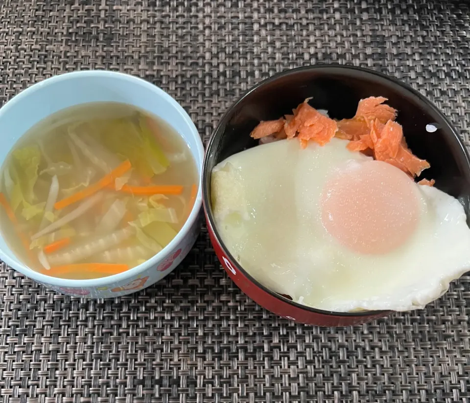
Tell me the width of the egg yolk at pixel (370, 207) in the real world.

4 centimeters

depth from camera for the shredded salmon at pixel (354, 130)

Estimated at 29 centimeters.

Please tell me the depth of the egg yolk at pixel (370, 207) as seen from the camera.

I'd estimate 27 centimeters.

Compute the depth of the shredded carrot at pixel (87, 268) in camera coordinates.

29 centimeters.

